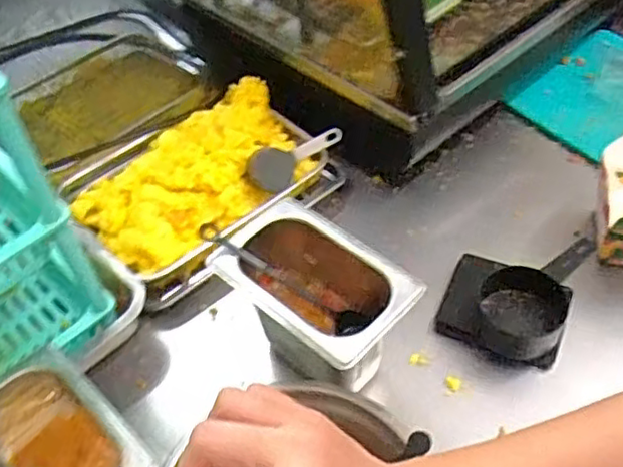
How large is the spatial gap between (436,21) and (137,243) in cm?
47.8

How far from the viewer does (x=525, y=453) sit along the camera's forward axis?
357mm

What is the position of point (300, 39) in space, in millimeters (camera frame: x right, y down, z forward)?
(-15, -257, 858)

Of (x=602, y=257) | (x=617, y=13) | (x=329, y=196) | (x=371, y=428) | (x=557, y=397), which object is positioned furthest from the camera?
(x=617, y=13)

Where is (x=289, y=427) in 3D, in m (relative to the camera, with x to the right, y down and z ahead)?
(-0.011, 0.098, 0.327)

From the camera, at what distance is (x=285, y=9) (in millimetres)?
849

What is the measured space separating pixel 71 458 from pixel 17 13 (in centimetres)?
77.1

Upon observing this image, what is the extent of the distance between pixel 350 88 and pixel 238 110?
0.15 m

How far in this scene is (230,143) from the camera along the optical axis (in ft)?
2.68

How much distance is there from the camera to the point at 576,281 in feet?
2.41

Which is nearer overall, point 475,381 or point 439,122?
point 475,381

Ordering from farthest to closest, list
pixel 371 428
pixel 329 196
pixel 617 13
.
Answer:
1. pixel 617 13
2. pixel 329 196
3. pixel 371 428

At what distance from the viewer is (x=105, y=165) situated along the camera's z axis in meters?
0.82

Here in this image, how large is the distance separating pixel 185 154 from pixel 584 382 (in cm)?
51.1

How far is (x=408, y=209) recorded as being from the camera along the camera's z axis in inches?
32.10

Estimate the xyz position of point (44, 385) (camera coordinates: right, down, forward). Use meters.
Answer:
(-0.245, 0.139, 0.596)

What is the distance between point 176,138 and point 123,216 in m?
0.13

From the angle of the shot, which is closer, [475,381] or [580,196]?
[475,381]

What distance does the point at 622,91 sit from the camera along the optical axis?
2.945ft

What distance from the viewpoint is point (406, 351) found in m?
0.68

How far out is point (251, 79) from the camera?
2.940 ft

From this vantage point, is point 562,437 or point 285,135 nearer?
point 562,437

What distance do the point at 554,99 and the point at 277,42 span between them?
1.301ft
